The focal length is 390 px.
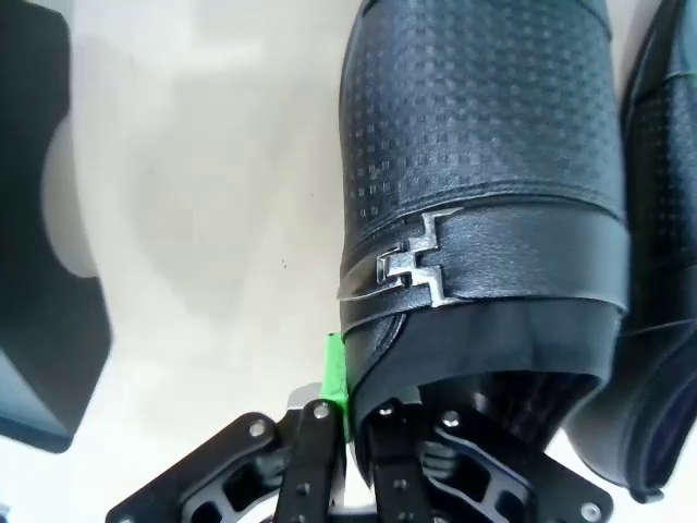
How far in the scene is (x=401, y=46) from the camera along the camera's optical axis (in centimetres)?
10.0

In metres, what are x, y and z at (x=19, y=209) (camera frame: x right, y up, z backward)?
(-0.121, 0.023, -0.107)

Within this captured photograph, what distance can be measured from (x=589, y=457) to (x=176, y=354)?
0.760ft

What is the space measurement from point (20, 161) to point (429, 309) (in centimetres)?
14.8

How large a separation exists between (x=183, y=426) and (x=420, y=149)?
0.698 feet

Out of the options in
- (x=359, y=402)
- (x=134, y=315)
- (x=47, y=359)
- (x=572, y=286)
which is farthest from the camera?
(x=134, y=315)

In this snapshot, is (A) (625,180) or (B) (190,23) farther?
(A) (625,180)

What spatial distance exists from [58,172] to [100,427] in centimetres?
17.5

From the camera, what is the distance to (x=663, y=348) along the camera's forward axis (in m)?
0.122

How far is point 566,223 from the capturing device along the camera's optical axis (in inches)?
3.34

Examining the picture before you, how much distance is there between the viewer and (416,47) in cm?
9.8

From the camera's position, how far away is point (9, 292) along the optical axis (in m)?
0.103

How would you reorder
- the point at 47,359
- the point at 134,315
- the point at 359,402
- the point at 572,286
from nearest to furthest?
the point at 572,286 < the point at 359,402 < the point at 47,359 < the point at 134,315

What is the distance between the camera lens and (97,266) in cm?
16.5

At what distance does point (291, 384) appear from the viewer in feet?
0.671

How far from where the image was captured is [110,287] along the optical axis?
17.0 centimetres

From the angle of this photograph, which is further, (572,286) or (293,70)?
(293,70)

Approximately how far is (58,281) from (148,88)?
0.292 ft

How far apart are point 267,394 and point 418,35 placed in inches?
7.31

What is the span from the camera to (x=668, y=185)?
0.398 ft

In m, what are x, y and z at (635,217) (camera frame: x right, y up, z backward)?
(0.124, 0.023, -0.138)

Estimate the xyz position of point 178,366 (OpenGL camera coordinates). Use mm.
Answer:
(-92, -51, -195)

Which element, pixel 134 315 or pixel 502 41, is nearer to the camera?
pixel 502 41
